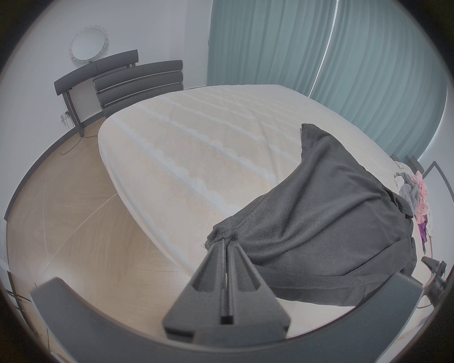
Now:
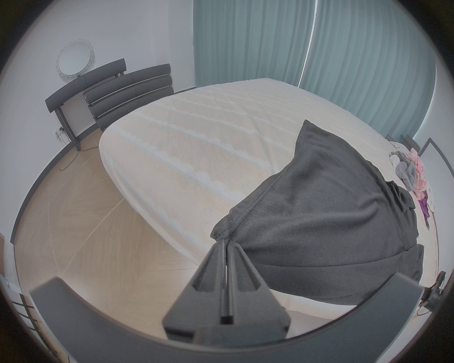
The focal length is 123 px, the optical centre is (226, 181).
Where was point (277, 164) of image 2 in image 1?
[282, 177]
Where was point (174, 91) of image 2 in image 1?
[184, 88]
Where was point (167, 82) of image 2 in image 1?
[177, 78]
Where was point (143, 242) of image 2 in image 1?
[134, 239]
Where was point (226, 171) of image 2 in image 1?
[225, 181]
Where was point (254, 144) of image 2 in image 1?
[260, 152]
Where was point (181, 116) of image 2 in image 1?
[184, 114]
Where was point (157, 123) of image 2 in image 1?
[158, 119]
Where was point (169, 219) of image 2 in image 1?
[156, 227]
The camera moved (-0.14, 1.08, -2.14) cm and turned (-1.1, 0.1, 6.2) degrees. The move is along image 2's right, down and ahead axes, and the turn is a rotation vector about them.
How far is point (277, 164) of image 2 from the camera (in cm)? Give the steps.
Same point in image 1: (282, 177)
Lens distortion: small
With the camera's turn undone = (282, 177) rotated by (1.1, -0.1, -6.2) degrees = (281, 169)
Parallax in y = 169 - 164 = 5 px, too small to triangulate
Depth by eye ≈ 19.3 cm
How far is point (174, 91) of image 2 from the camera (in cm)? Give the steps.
Same point in image 1: (184, 88)
Lens distortion: too large to triangulate
Depth by eye ≈ 161.2 cm
